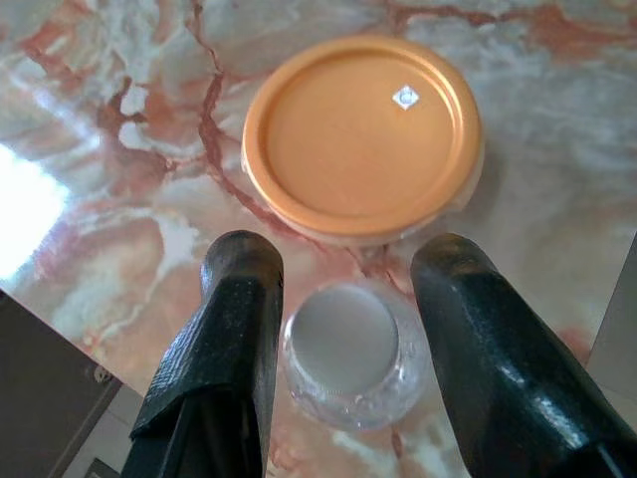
point-to-point distance the spot at (206,148)–the orange bowl at pixel (360,134): 12.6 centimeters
closer: the orange bowl at pixel (360,134) or the spot at (16,121): the orange bowl at pixel (360,134)
the spot at (166,85) distance from lens: 32.2 centimeters
spatial distance the spot at (490,70) to the spot at (41,74): 37.1 centimeters
larger camera distance the spot at (206,148) or the spot at (605,300): the spot at (206,148)
depth order the spot at (41,74) vs the spot at (490,70) - farther: the spot at (41,74)
the spot at (91,195) z-depth: 29.7 centimeters
dist the spot at (605,300) to the spot at (91,195): 34.4 centimeters
